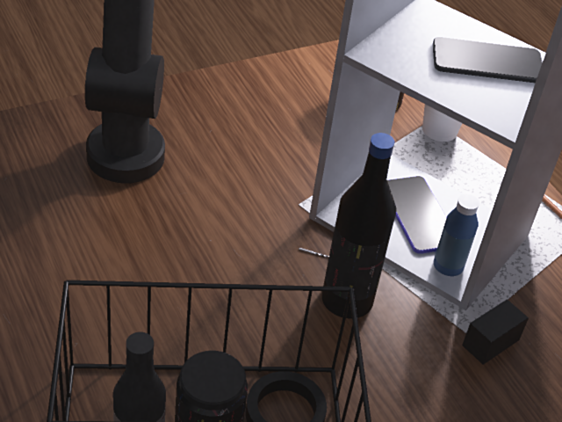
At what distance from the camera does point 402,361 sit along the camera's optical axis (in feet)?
4.674

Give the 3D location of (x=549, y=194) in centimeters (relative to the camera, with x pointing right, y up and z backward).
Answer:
(44.0, 2.7, -170.0)

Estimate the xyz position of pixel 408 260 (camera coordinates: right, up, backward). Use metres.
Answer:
(0.191, -0.074, -1.544)

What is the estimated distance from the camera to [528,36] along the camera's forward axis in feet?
11.602

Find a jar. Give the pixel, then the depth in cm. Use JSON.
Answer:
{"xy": [211, 389], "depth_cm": 119.9}

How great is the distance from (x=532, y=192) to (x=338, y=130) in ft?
0.952

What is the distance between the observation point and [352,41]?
4.529ft

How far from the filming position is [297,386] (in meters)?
1.359

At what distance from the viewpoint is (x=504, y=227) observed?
1.433 meters

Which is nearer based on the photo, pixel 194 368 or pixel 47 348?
pixel 194 368

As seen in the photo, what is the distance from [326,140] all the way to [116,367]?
435 millimetres

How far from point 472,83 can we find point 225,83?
0.583 meters

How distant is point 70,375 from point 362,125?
22.36 inches

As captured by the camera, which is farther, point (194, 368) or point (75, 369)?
point (75, 369)

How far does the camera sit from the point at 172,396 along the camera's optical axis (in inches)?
52.99

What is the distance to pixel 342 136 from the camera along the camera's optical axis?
151.9cm

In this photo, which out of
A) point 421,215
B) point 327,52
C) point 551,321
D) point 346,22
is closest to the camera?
point 346,22

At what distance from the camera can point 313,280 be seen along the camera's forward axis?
1.514 metres
